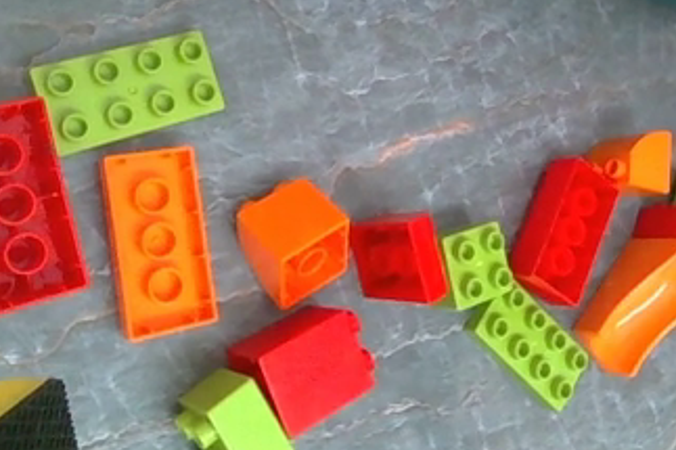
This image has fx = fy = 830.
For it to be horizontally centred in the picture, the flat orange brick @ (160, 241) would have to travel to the right.
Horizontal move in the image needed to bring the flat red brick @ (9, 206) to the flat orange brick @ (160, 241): right.
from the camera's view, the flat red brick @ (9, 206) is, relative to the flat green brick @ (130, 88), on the left.
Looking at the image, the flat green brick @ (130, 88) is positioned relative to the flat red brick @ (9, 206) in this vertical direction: up.
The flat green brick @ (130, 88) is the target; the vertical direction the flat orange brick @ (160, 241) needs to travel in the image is up.
